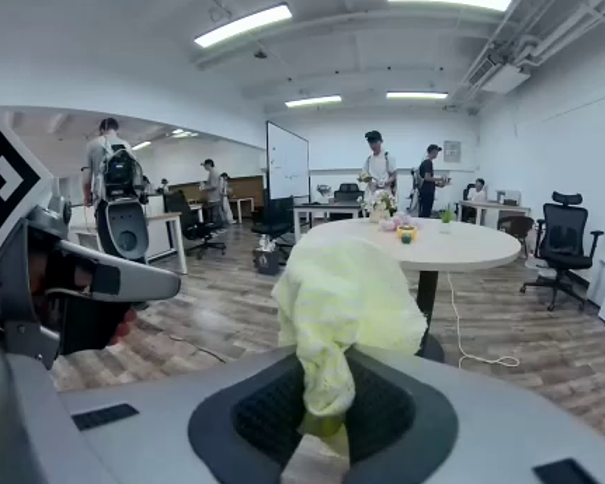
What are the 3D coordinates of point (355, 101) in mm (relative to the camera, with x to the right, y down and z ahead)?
(1307, -3647, 4771)

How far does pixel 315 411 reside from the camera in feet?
0.269

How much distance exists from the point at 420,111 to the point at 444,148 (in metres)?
1.157

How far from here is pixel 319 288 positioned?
0.324 ft

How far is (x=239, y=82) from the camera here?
4.204 meters

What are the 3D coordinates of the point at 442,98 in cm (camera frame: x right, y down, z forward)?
(333.5, -353.3, 390.6)

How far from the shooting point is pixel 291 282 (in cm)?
11.1

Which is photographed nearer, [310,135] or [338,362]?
[338,362]

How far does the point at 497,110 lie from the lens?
9.920ft

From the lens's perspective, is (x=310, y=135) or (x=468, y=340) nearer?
(x=468, y=340)

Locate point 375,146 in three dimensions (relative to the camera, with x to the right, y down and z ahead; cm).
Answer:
(91.1, -122.3, 245.8)

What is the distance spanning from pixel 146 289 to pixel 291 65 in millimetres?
5045

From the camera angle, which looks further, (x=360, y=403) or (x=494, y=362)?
(x=494, y=362)

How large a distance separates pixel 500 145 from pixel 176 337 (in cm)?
603.0

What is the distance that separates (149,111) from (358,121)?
15.469 ft

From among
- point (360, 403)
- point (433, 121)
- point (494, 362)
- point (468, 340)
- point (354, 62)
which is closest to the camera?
point (360, 403)

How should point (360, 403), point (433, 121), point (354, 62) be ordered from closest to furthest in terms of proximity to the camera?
1. point (360, 403)
2. point (354, 62)
3. point (433, 121)

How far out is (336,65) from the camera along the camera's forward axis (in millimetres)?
3545

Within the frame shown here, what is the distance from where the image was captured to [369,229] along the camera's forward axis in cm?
102.0

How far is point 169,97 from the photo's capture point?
3.134 metres

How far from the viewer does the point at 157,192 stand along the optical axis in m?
3.178

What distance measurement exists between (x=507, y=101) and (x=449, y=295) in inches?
172.53

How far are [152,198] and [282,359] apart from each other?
371.4cm
